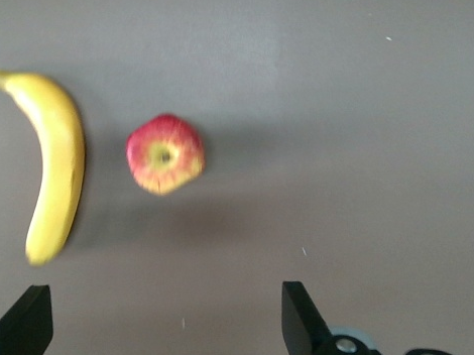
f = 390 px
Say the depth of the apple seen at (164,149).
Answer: About 34.7 centimeters.
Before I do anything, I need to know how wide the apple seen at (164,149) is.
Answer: Approximately 7.0 centimeters.
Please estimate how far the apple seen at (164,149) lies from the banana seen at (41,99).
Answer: Approximately 12.1 centimeters.
